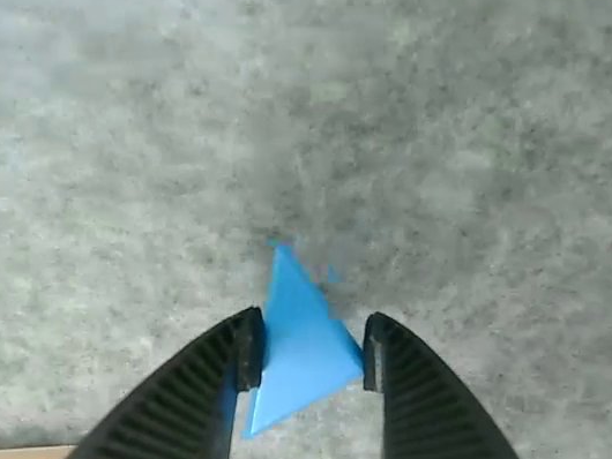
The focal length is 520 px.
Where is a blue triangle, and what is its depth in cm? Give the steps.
Location: (299, 338)
Edges: (266, 340), (360, 355)
Size in pixels = √((360 - 266)² + (355 - 340)²) = 95 px
True size ≈ 2.2 cm
Distance = focal length · true size / size in pixels = 520 · 2.2 / 95 = 12.0 cm
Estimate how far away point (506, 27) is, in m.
0.11
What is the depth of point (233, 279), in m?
0.13
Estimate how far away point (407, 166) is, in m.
0.12
